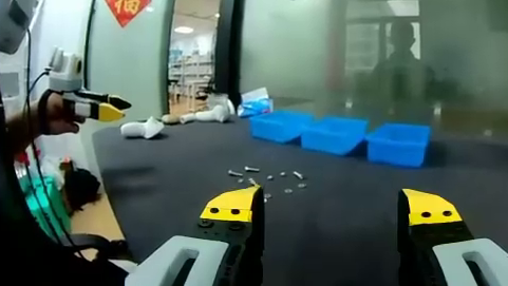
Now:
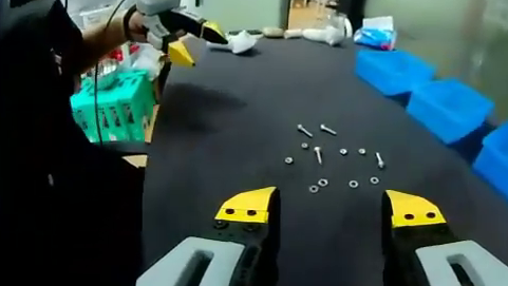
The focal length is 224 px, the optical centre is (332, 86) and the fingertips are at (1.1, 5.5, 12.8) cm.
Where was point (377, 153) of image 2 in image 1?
[294, 171]
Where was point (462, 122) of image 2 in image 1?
[348, 137]
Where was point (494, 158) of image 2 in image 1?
[381, 145]
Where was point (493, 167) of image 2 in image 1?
[384, 151]
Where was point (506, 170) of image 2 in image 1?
[395, 149]
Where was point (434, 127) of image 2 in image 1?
[328, 148]
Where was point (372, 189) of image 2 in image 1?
[303, 191]
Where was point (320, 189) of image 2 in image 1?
[268, 199]
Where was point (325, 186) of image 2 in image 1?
[270, 197]
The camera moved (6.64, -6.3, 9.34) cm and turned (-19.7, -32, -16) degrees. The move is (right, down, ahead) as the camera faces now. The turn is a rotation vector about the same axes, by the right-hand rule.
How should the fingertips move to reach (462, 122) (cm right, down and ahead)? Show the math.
Same point in image 1: (348, 137)
Lens distortion: too large to triangulate
Estimated depth ~ 29.8 cm
Right of the camera ~ 19.7 cm
Down from the camera ~ 5.6 cm
Offset = (right, down, depth) - fingertips = (19.7, 5.6, 29.8) - (1.1, 5.5, 12.8) = (18.6, 0.1, 17.0) cm
Would the fingertips close on that exact spot? no
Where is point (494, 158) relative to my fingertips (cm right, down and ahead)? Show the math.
Same point in image 1: (381, 145)
Lens distortion: too large to triangulate
Estimated depth ~ 23.9 cm
Right of the camera ~ 22.5 cm
Down from the camera ~ 10.1 cm
Offset = (right, down, depth) - fingertips = (22.5, 10.1, 23.9) - (1.1, 5.5, 12.8) = (21.4, 4.6, 11.1) cm
Would the fingertips close on that exact spot? no
